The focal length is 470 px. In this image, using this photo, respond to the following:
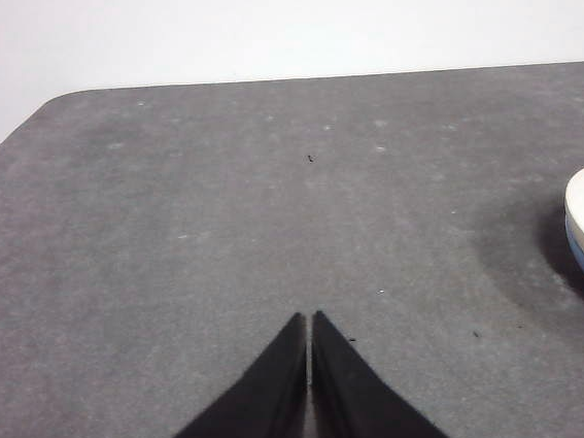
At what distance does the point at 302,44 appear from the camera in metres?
0.669

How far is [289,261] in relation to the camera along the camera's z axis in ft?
1.112

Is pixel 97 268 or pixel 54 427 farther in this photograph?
pixel 97 268

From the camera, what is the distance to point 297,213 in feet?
1.286

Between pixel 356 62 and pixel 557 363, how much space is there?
0.536m

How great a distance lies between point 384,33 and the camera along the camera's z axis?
66.7 cm

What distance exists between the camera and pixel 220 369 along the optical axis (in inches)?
10.33

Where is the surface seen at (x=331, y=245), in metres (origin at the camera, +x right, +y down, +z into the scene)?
(0.030, 0.020, 0.352)

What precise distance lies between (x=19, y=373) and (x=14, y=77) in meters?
0.542

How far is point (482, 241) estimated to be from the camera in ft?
1.138

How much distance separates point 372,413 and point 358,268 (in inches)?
10.04

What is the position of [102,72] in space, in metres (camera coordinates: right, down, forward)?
(-0.267, -0.207, 0.672)

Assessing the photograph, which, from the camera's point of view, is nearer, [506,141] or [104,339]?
[104,339]

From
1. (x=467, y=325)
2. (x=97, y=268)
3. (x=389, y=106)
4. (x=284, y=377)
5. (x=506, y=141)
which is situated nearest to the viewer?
(x=284, y=377)

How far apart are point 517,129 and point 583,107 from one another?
11.8cm

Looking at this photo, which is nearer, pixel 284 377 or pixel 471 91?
pixel 284 377

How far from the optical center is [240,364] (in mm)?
264

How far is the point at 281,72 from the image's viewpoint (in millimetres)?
689

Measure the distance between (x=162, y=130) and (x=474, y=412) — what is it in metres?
0.449

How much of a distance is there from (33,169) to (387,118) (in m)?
0.389

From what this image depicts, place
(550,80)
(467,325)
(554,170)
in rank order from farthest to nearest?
(550,80)
(554,170)
(467,325)

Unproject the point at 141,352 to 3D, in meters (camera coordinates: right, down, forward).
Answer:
(-0.087, 0.077, 0.275)

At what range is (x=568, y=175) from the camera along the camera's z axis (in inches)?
16.71
